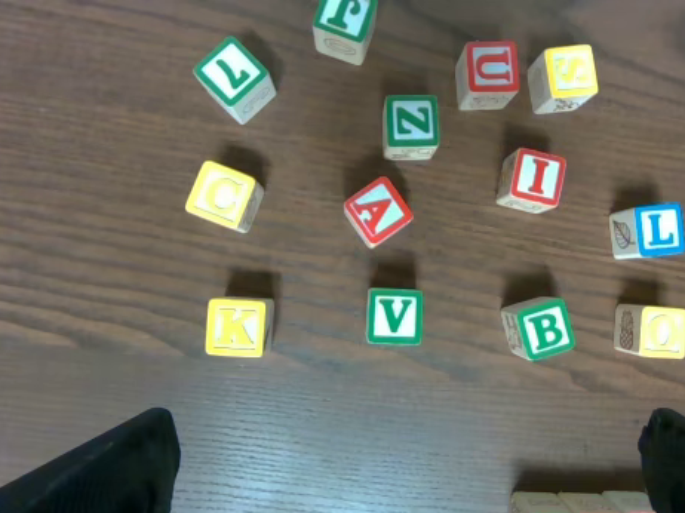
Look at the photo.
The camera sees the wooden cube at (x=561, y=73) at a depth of 282 mm.
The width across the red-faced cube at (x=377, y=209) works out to 31 mm.
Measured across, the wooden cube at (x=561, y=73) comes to 39 mm.
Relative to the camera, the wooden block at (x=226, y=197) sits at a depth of 258 mm.
